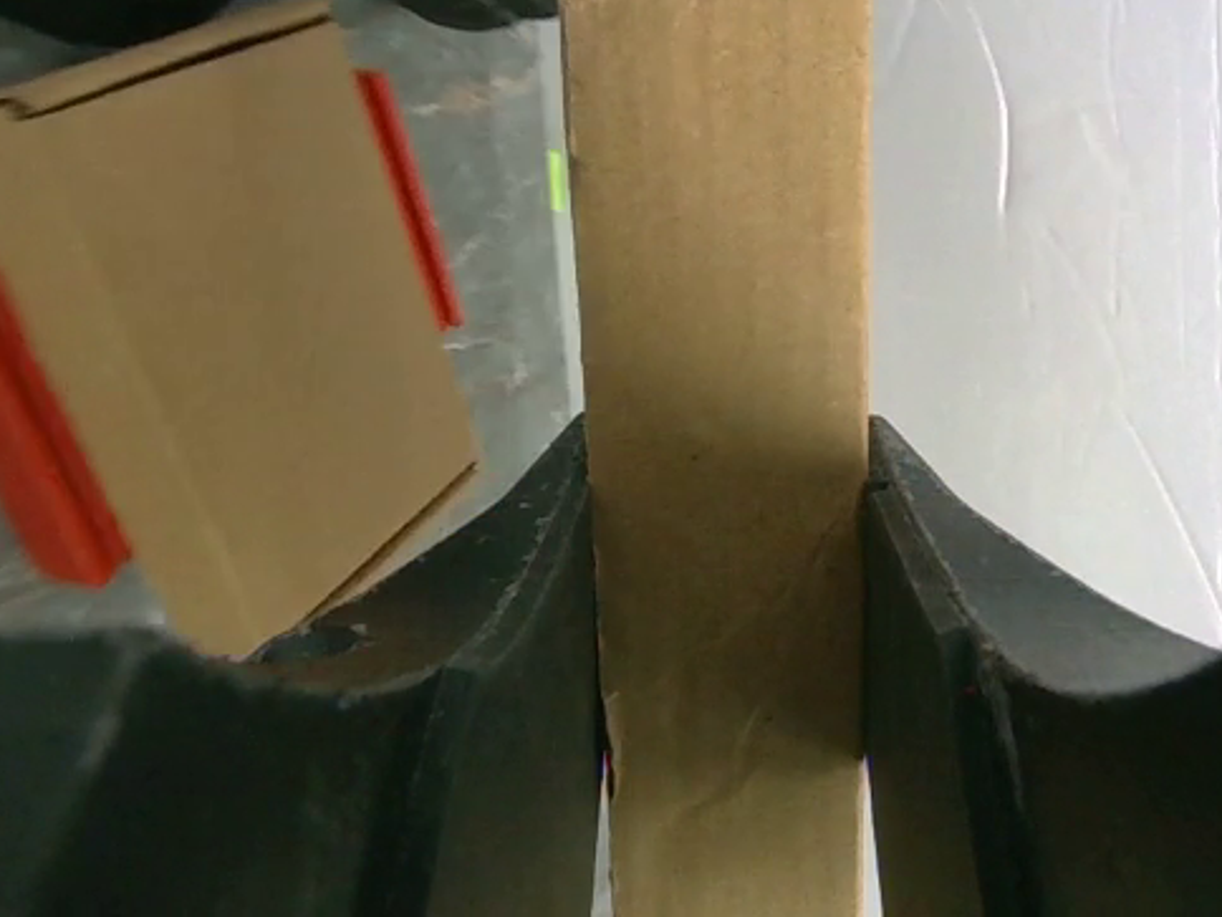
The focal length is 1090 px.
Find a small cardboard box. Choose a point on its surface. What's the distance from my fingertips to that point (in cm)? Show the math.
Where the fingertips would meet: at (735, 437), depth: about 15.0 cm
Small cardboard box: at (167, 178), depth: about 21.8 cm
Ahead = object depth - fingertip depth = 21.8 - 15.0 = 6.8 cm
Right of the fingertips: about -11.5 cm
Down from the fingertips: about -4.4 cm
Total distance = sqrt(ahead^2 + right^2 + down^2) = sqrt(6.8^2 + (-11.5)^2 + (-4.4)^2) = 14.1 cm
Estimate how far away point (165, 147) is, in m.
0.218
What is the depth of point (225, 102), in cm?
23.0
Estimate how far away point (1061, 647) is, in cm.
7.3
